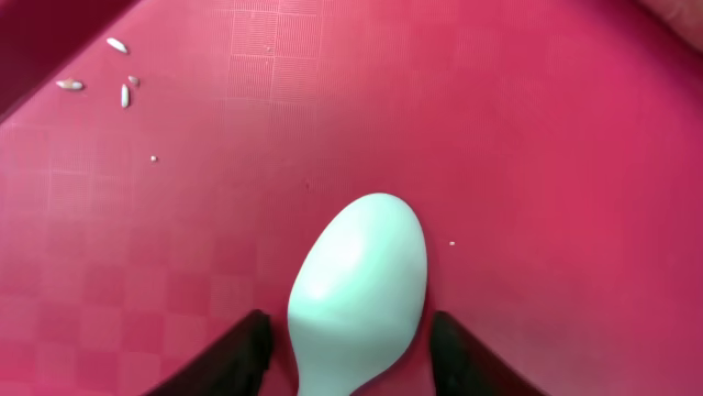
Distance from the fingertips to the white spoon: twelve millimetres.
